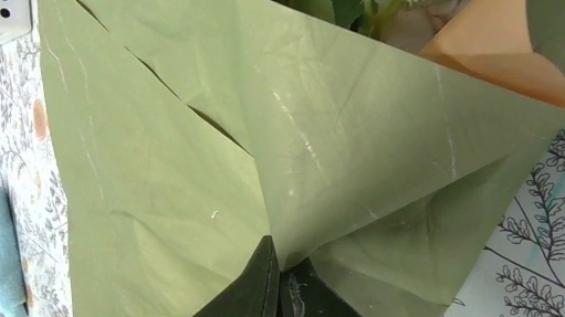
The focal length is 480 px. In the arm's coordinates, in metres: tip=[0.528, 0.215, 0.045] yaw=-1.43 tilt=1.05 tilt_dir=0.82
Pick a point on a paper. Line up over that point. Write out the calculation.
Paper: at (369, 161)
Where the gripper would land: (362, 226)
Error right in the image ≈ 0.042 m
Error up in the image ≈ 0.029 m
Image right, in the arm's axes = (cos(yaw), sin(yaw)) = (cos(-1.43), sin(-1.43)) = (0.140, -0.990)
Image up, in the arm's axes = (-sin(yaw), cos(yaw)) = (0.990, 0.140)
Move = error right · image right + error up · image up = 0.042 · (0.140, -0.990) + 0.029 · (0.990, 0.140) = (0.035, -0.038) m
New position = tip + move = (0.528, 0.215) + (0.035, -0.038) = (0.563, 0.177) m
Distance to move = √(0.035² + (-0.038)²) = 0.052 m
Lined up to begin with (within 0.02 m)? 0.052 ≥ 0.02, so no
